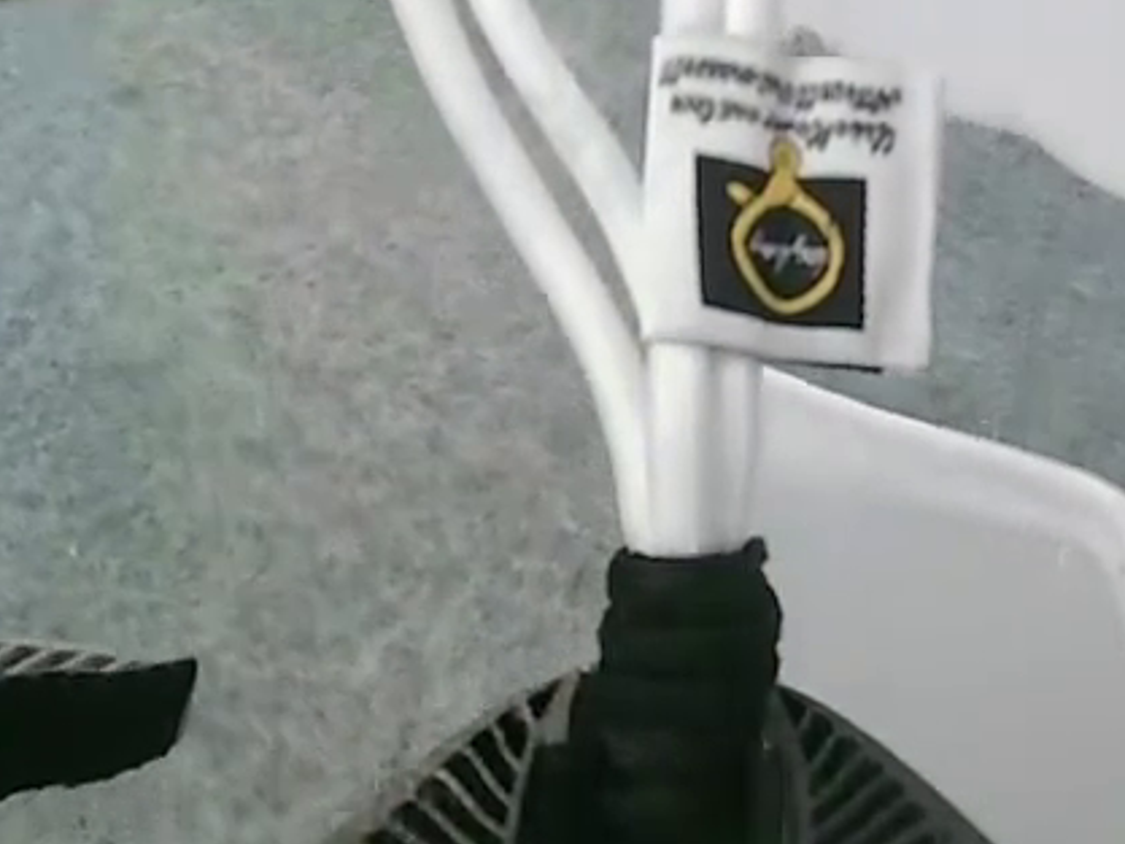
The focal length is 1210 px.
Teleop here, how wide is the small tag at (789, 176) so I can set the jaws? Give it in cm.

about 2.7 centimeters

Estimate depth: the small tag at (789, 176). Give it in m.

about 0.112 meters

